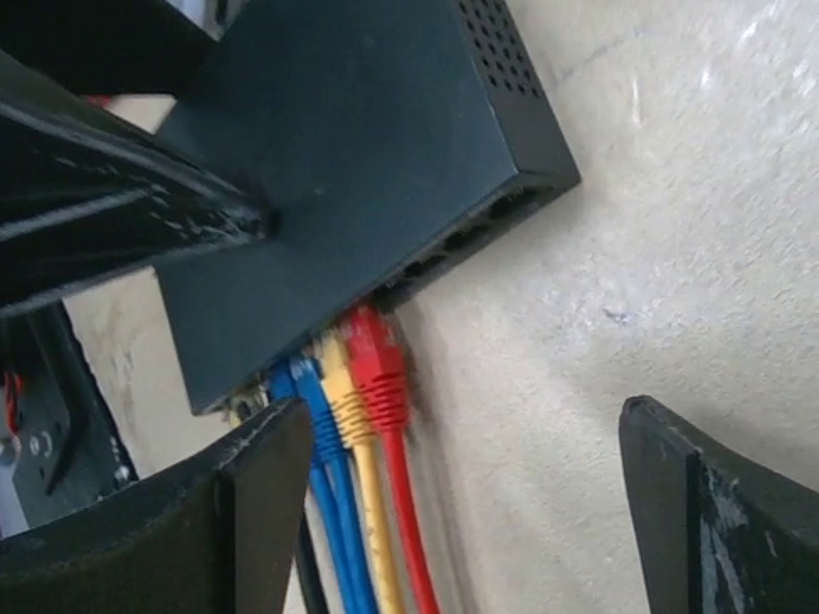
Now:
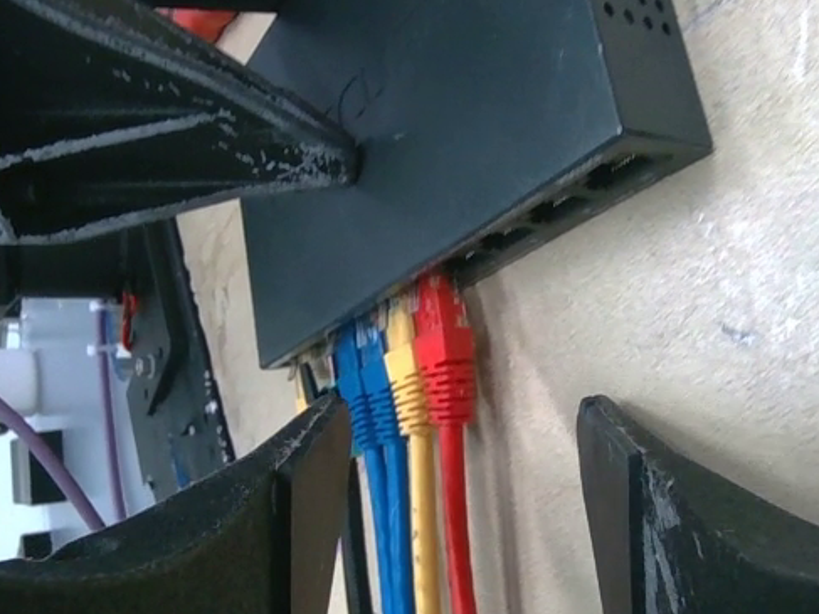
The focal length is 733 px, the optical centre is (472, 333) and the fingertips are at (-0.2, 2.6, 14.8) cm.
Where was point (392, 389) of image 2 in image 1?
[332, 409]
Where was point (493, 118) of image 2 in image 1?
[412, 172]
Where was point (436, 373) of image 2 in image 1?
[374, 387]
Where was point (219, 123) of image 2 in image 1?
[153, 196]
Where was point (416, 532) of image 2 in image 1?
[371, 529]
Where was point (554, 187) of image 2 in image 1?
[466, 219]
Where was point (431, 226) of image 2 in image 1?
[356, 263]
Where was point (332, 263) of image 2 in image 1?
[260, 309]
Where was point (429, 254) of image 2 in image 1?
[359, 287]
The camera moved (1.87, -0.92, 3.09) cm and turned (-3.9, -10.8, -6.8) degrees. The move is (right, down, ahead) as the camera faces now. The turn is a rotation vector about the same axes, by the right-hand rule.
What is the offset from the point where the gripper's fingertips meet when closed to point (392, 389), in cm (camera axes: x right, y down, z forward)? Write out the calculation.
In image 1: (332, 409)
Lens distortion: small
Without the rotation = (332, 409) rotated by (3.9, 10.8, 6.8) degrees = (467, 349)
Shift in x = 467 − 392 = 75 px
Pixels from centre = 467 − 472 = -5 px
Depth = (focal length × move right − pixels from centre × move ahead) / shift = (733 × 1.87 − (-5) × 3.09) / 75 = (1370.71 − (-15.45)) / 75 = 1386.16 / 75 = 18.5 cm
Right of the camera = (x − centre x) × depth / focal length = (392 − 472) × 18.5 / 733 = -2.0 cm
Down from the camera = (y − centre y) × depth / focal length = (389 − 333) × 18.5 / 733 = 1.4 cm
Offset = (right, down, depth) − fingertips = (-2.0, 1.4, 18.5) − (-0.2, 2.6, 14.8) = (-1.8, -1.2, 3.7) cm
Between the fingers? no
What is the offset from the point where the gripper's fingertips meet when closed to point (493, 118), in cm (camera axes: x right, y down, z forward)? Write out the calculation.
In image 1: (412, 172)
Lens distortion: small
Without the rotation = (412, 172) rotated by (3.9, 10.8, 6.8) degrees = (574, 120)
Shift in x = 574 − 493 = 81 px
Pixels from centre = 574 − 472 = 102 px
Depth = (focal length × move right − pixels from centre × move ahead) / shift = (733 × 1.87 − 102 × 3.09) / 81 = (1370.71 − 315.18) / 81 = 1055.53 / 81 = 13.0 cm
Right of the camera = (x − centre x) × depth / focal length = (493 − 472) × 13.0 / 733 = 0.4 cm
Down from the camera = (y − centre y) × depth / focal length = (118 − 333) × 13.0 / 733 = -3.8 cm
Offset = (right, down, depth) − fingertips = (0.4, -3.8, 13.0) − (-0.2, 2.6, 14.8) = (0.6, -6.4, -1.8) cm
Between the fingers? no
